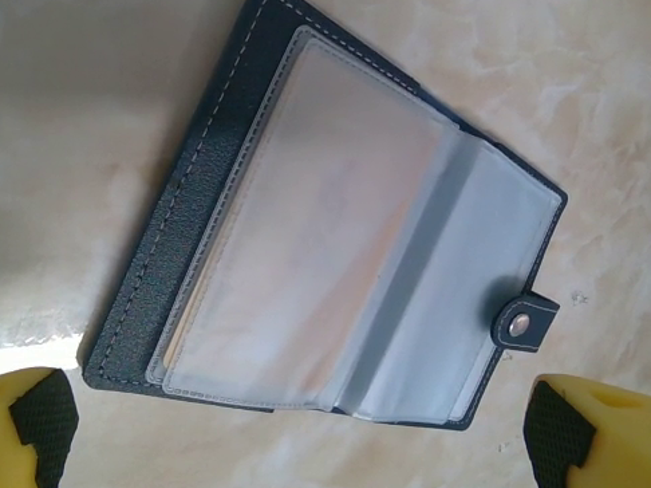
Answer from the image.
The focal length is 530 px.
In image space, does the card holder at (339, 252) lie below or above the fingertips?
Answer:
above
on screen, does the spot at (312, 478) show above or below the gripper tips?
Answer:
below
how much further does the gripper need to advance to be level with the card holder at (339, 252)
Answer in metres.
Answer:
about 0.058 metres
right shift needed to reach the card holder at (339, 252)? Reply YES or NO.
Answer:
YES
